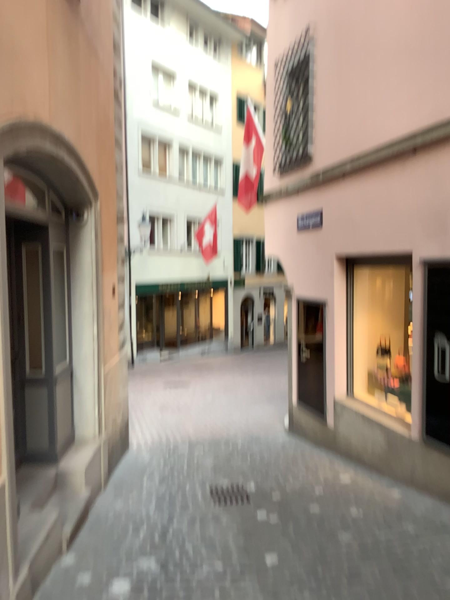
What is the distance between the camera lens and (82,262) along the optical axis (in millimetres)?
4953

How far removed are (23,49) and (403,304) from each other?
12.2 feet

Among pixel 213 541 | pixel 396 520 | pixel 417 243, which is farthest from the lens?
pixel 417 243

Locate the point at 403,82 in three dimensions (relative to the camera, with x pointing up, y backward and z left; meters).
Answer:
(1.95, -4.50, -1.60)

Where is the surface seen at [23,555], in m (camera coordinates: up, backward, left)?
(-1.52, -2.95, 1.20)

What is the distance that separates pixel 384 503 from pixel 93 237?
3697 mm

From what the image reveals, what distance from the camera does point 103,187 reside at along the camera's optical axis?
4941mm

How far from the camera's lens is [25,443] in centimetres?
433

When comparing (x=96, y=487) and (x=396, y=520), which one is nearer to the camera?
(x=396, y=520)

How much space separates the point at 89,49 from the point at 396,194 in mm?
3098

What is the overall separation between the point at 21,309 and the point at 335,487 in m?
3.44

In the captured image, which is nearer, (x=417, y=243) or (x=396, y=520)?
(x=396, y=520)

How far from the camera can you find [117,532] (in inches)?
157

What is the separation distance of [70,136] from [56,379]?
2.08 metres

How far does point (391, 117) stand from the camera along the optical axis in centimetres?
461

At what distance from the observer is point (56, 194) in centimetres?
435

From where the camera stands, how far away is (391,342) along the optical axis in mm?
4875

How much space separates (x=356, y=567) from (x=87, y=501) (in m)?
2.32

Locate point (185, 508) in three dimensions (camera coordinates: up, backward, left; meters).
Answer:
(-1.91, -4.53, 0.37)

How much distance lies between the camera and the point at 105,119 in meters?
4.95

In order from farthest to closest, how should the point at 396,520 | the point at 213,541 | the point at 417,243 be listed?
the point at 417,243 → the point at 396,520 → the point at 213,541

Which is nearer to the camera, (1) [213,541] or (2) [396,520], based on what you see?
(1) [213,541]

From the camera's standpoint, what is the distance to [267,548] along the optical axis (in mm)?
3705
